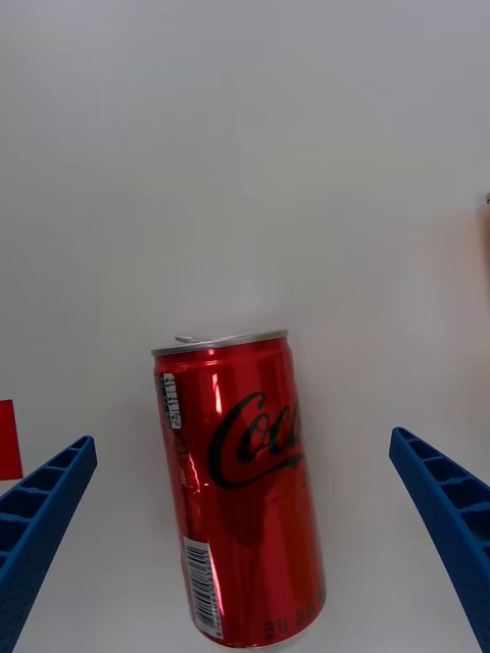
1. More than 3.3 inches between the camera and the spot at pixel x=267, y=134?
Yes
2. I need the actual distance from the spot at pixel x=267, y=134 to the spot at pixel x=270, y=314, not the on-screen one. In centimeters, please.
Approx. 8.4 centimeters
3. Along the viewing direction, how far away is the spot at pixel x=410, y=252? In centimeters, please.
Approx. 18.5 centimeters
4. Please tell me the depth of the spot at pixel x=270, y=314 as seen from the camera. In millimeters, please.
Approx. 183 millimeters
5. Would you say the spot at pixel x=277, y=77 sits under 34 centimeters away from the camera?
Yes
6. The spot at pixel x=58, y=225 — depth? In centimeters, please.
Approx. 18.1 centimeters
